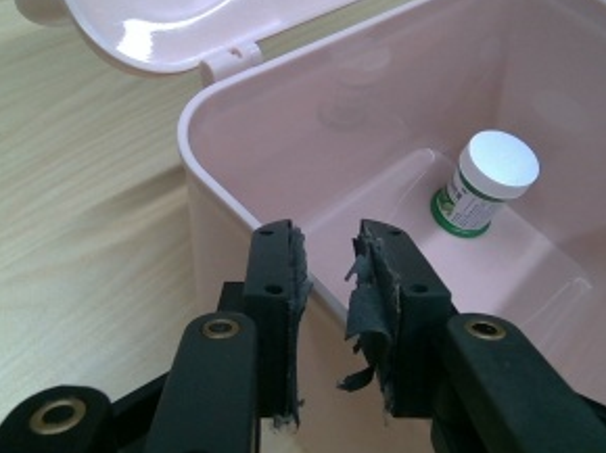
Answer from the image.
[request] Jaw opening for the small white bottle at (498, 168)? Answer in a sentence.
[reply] The span of the small white bottle at (498, 168) from edge to edge is 3.3cm.
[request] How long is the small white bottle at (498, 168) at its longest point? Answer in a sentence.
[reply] The span of the small white bottle at (498, 168) along its longest direction is 6.5cm.
